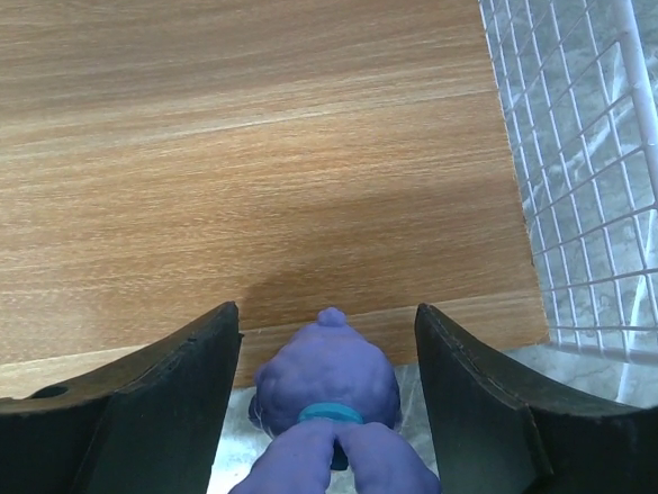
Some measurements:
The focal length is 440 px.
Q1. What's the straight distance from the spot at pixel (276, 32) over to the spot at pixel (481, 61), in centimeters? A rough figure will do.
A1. Looks like 8 cm.

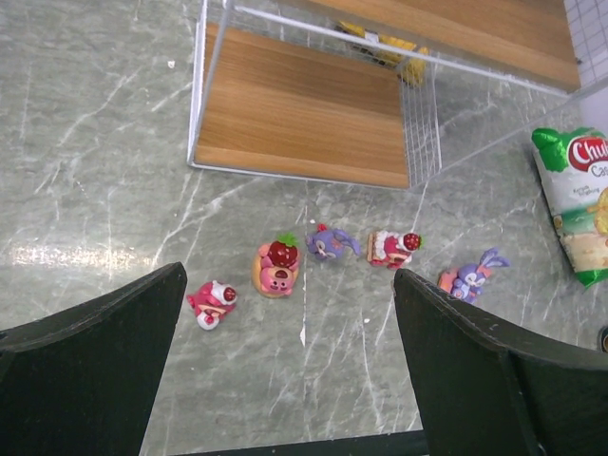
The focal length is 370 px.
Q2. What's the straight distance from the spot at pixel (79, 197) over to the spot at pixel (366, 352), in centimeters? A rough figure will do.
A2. Looks like 37 cm.

